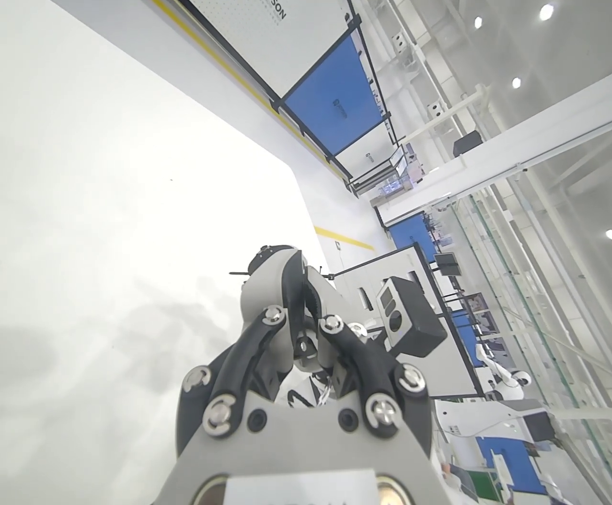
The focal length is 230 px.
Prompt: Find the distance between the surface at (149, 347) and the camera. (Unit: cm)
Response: 21.7 centimeters

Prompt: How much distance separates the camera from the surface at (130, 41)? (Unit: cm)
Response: 111.4 centimeters

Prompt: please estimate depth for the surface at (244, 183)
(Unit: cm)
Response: 47.1 centimeters

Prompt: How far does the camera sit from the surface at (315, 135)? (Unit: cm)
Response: 284.8 centimeters

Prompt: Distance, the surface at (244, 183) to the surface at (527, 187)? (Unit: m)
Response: 4.414 meters

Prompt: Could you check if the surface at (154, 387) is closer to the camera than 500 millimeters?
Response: yes

